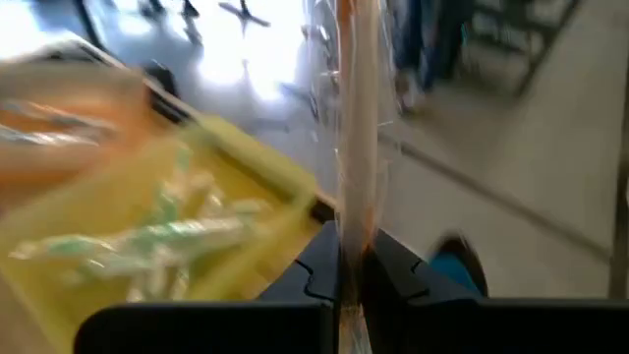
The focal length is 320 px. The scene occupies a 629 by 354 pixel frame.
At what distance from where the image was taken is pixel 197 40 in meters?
2.677

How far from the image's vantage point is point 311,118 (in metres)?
2.044

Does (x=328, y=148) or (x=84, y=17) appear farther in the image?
(x=84, y=17)

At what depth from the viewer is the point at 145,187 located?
0.374 meters

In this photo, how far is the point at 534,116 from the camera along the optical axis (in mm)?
2398

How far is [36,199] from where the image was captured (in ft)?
1.214

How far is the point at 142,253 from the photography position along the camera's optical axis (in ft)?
1.024

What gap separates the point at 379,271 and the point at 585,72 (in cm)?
401.7

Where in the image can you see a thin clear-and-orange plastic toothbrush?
(354, 148)

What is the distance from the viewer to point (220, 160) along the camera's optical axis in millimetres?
442

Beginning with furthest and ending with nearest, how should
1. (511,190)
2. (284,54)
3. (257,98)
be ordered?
(284,54)
(257,98)
(511,190)

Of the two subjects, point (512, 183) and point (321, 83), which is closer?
point (512, 183)

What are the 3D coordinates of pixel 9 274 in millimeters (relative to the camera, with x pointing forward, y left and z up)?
(252, 249, -79)

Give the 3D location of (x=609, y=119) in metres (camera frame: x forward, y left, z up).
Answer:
(2.472, -2.272, 0.444)

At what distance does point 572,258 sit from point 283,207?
1662 millimetres

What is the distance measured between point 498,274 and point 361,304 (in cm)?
152.9

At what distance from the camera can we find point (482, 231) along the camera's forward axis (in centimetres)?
152.6

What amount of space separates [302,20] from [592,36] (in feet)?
10.654
